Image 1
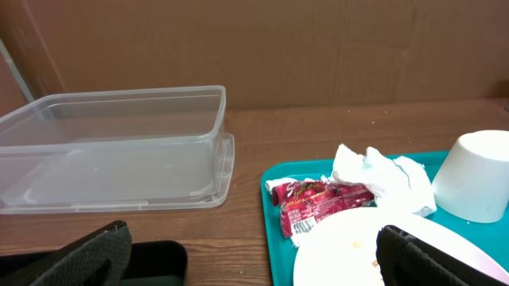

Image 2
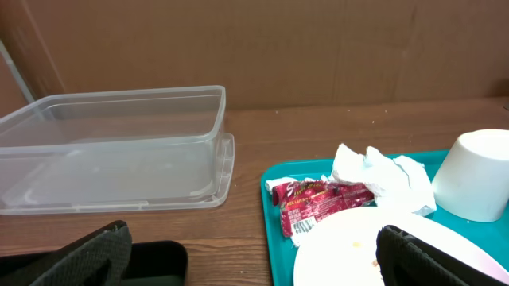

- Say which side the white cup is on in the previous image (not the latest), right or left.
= right
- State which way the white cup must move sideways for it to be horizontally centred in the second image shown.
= left
